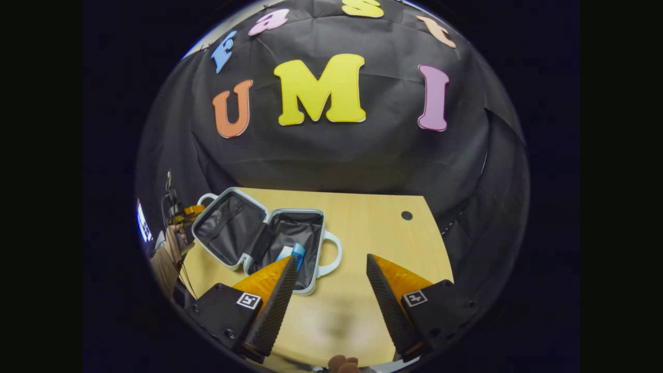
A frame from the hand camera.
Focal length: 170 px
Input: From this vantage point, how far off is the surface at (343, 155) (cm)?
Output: ~68.7 cm
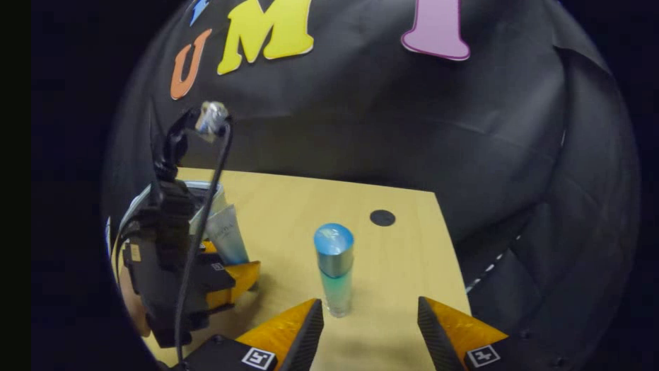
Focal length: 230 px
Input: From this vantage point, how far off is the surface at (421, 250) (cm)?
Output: ~38.7 cm
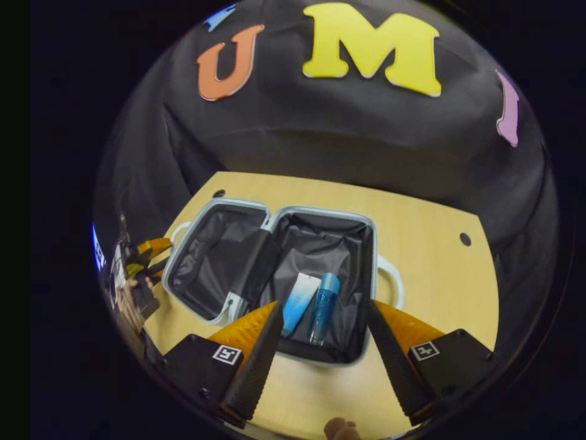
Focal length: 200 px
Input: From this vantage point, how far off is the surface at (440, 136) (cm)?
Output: ~39.9 cm
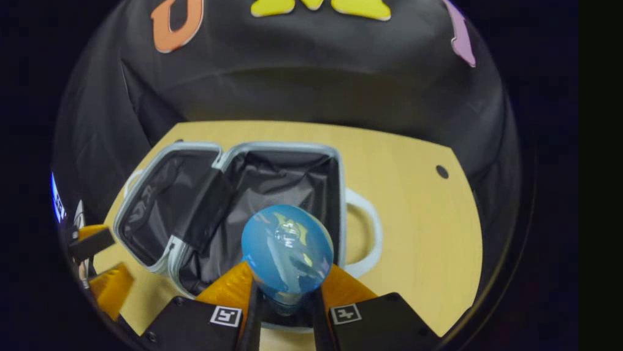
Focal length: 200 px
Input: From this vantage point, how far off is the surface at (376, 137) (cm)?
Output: ~56.5 cm
